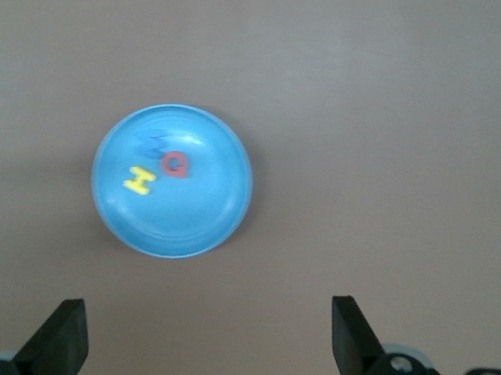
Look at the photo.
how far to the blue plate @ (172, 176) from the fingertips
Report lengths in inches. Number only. 15.1
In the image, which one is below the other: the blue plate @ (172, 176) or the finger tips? the finger tips
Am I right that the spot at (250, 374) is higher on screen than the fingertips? no
